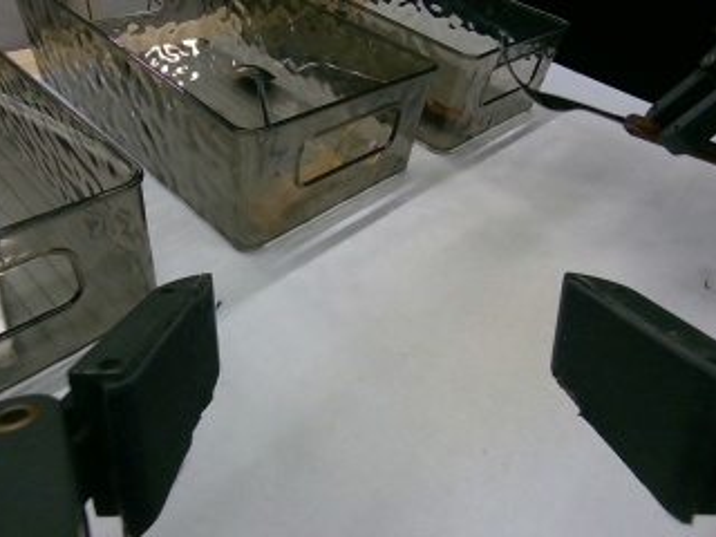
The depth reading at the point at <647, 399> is 0.076 m.
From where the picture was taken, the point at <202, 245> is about 0.269 m away.
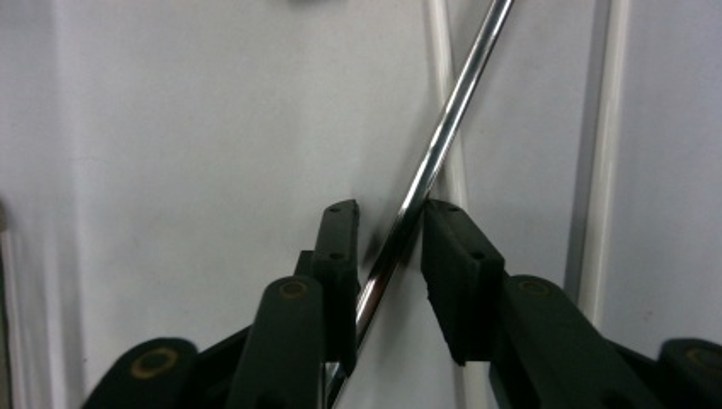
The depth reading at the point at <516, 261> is 0.108 m.
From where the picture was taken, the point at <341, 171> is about 0.110 m away.
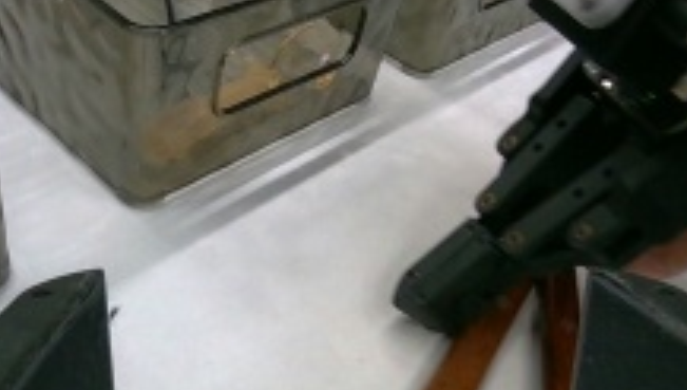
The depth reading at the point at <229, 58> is 0.248 m.
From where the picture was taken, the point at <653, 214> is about 0.199 m away.
